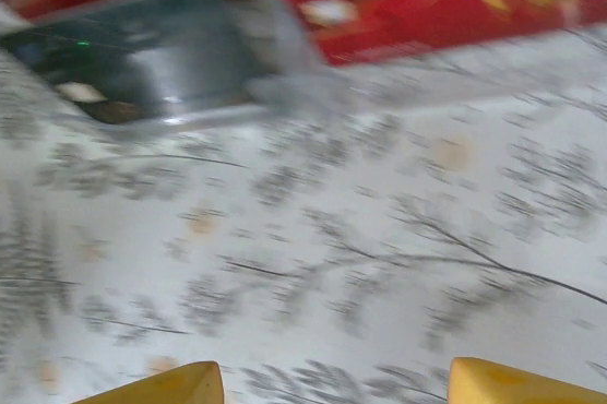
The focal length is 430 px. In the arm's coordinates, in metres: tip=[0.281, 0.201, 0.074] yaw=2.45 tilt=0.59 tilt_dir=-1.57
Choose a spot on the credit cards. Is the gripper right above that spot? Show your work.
Credit cards: pixel (448, 2)
Going straight down, the gripper lands at: (397, 324)
Gap right in the image ~ 0.022 m
Gap up in the image ~ 0.091 m
Image right, in the arm's axes = (cos(yaw), sin(yaw)) = (cos(2.45), sin(2.45)) = (-0.770, 0.638)
Image up, in the arm's axes = (-sin(yaw), cos(yaw)) = (-0.638, -0.770)
Move = gap right * image right + gap up * image up = 0.022 * (-0.770, 0.638) + 0.091 * (-0.638, -0.770) = (-0.075, -0.056) m
Target = tip + move = (0.281, 0.201) + (-0.075, -0.056) = (0.206, 0.145) m
Distance to move = sqrt((-0.075)**2 + (-0.056)**2) = 0.094 m
Lined up (within 0.02 m)? 0.094 >= 0.02, so no
